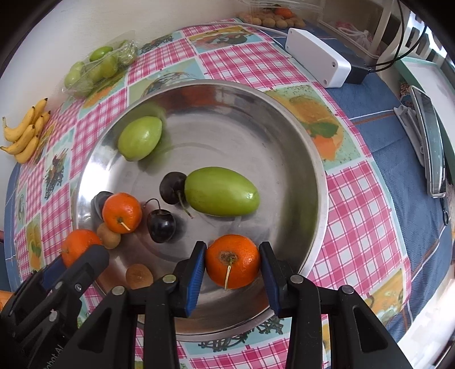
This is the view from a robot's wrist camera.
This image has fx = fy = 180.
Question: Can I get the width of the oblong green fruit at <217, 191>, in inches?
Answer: About 1.3in

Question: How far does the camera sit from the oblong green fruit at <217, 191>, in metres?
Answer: About 0.116m

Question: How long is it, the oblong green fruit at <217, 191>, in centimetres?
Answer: About 5.3cm

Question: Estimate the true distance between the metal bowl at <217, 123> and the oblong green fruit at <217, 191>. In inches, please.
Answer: About 3.4in

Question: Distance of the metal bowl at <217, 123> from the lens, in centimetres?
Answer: About 16.4cm

